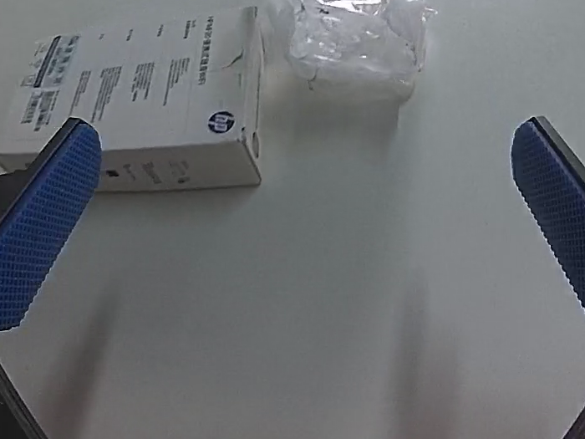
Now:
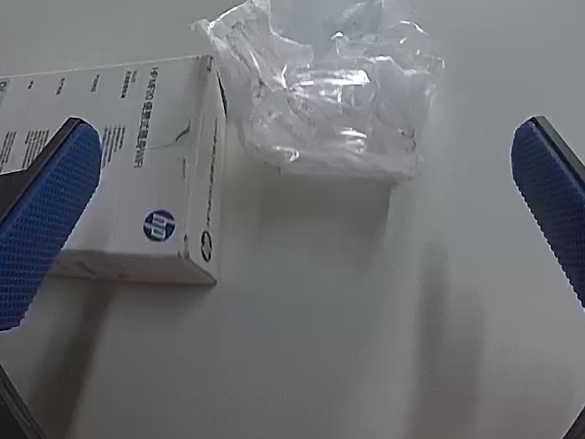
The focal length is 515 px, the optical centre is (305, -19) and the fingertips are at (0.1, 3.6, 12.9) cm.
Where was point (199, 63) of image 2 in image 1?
[246, 12]
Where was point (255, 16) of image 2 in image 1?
out of view
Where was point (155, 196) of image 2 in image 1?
[217, 102]
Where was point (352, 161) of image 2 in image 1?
[370, 70]
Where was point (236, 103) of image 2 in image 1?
[279, 34]
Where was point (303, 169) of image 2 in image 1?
[333, 76]
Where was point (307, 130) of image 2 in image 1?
[335, 49]
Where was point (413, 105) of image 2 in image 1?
[413, 27]
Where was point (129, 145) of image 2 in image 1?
[193, 70]
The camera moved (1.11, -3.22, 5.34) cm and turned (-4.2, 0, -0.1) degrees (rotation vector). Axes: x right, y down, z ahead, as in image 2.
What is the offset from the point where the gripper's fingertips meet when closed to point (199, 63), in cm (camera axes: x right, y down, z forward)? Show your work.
Same point in image 1: (246, 12)
Lens distortion: small
Corrected for the turn = (246, 12) rotated by (4.2, 0, 0.1) degrees = (246, -26)
Parallax in y = -26 - 63 = -89 px
Pixels from centre = -26 - (-19) = -7 px
Depth = (focal length * move down - pixels from centre * move ahead) / parallax = (515 * (-3.22) - (-7) * 5.34) / (-89) = (-1658.3 - (-37.38)) / (-89) = -1620.92 / (-89) = 18.2 cm
Right of the camera = (x - centre x) * depth / focal length = (199 - 305) * 18.2 / 515 = -3.7 cm
Down from the camera = (y - centre y) * depth / focal length = (63 - (-19)) * 18.2 / 515 = 2.9 cm
Offset = (right, down, depth) - fingertips = (-3.7, 2.9, 18.2) - (0.1, 3.6, 12.9) = (-3.8, -0.7, 5.3) cm
Between the fingers? no
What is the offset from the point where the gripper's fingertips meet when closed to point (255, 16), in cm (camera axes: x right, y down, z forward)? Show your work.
Same point in image 1: out of view, so can't triangulate
Estimated depth: about 17.6 cm
Right of the camera = (x - centre x) * depth / focal length = (255 - 305) * 17.6 / 515 = -1.7 cm
Down from the camera = (y - centre y) * depth / focal length = (16 - (-19)) * 17.6 / 515 = 1.2 cm
Offset = (right, down, depth) - fingertips = (-1.7, 1.2, 17.6) - (0.1, 3.6, 12.9) = (-1.8, -2.4, 4.7) cm
Between the fingers? no
